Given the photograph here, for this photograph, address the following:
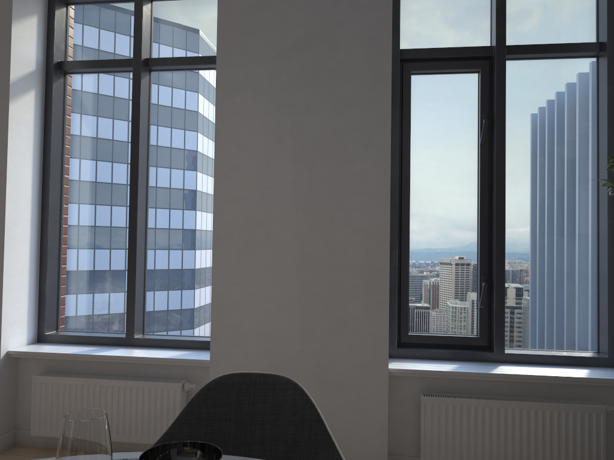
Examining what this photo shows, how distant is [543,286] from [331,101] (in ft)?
5.56

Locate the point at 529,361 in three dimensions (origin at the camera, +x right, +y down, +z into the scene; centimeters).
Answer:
(129, 77, 310)

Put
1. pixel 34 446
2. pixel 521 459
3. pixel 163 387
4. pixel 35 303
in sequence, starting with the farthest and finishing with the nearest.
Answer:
pixel 35 303 > pixel 34 446 > pixel 163 387 > pixel 521 459

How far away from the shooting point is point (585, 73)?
3.23m

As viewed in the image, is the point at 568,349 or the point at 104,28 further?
the point at 104,28

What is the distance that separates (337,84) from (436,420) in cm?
191

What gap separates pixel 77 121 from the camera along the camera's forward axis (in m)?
3.68

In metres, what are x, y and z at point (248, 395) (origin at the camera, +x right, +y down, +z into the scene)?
(-0.17, 0.48, 1.52)

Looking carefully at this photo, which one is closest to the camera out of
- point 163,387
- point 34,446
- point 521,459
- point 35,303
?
point 521,459

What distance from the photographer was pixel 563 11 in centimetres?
326

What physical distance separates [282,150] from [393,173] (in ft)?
2.36

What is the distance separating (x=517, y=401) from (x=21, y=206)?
3.16m

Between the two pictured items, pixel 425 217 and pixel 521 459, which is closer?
pixel 521 459

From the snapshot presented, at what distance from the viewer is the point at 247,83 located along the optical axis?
3035 mm

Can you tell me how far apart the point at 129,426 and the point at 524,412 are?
2.21 m

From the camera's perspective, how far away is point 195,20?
11.8 feet

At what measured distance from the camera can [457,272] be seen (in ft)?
10.8

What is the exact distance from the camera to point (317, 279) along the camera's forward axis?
2.94 metres

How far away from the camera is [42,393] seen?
10.5 feet

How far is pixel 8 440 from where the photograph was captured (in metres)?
3.24

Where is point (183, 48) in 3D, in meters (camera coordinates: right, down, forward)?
(-0.84, -1.22, 3.59)

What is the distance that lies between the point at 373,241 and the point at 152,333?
1.66 m
